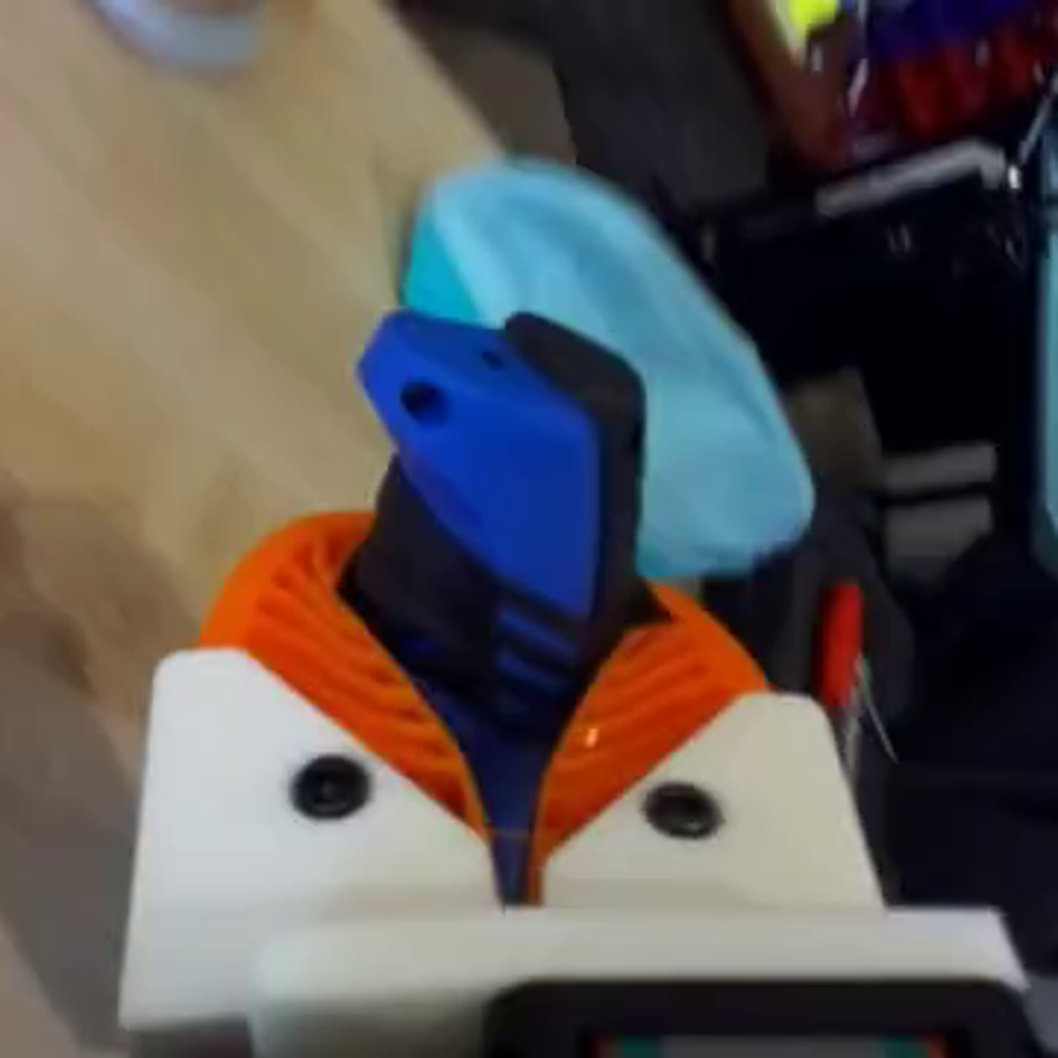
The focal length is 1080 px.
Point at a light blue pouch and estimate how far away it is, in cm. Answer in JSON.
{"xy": [530, 239], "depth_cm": 39.9}
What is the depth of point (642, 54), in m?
2.465
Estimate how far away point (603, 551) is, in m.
0.178
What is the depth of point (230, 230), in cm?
35.3
